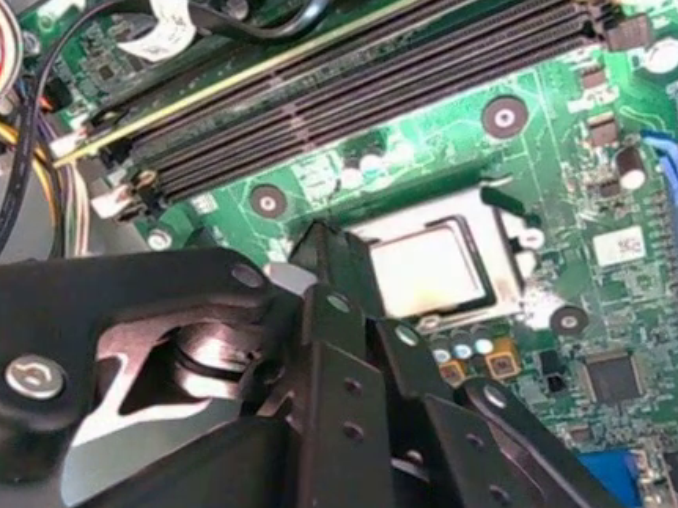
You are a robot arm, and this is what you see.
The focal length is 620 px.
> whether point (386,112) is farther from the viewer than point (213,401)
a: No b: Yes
b
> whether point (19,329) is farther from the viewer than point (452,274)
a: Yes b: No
b
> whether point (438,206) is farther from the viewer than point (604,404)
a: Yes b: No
b
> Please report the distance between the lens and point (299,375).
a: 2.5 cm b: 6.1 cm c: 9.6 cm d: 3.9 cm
c
